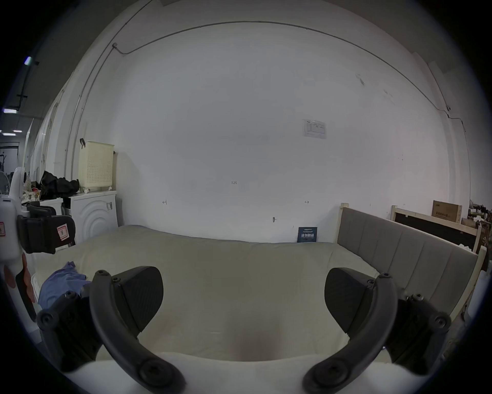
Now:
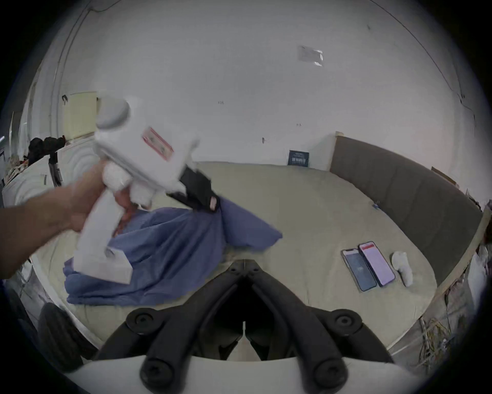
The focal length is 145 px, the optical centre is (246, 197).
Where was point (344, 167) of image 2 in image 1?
[351, 238]
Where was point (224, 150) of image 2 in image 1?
[237, 229]
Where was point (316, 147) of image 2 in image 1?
[323, 221]
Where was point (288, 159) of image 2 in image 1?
[298, 236]
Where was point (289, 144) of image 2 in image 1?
[298, 221]
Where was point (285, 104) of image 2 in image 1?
[293, 183]
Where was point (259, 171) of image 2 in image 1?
[272, 254]
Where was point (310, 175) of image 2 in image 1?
[318, 252]
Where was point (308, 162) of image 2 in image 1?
[316, 237]
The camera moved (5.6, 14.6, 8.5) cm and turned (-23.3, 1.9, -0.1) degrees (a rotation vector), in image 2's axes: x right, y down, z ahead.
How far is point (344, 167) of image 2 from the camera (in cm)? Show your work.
Same point in image 1: (351, 238)
Lens distortion: too large to triangulate
Depth ≈ 84.3 cm
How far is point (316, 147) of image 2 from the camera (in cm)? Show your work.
Same point in image 1: (323, 221)
Lens distortion: too large to triangulate
Depth ≈ 107.8 cm
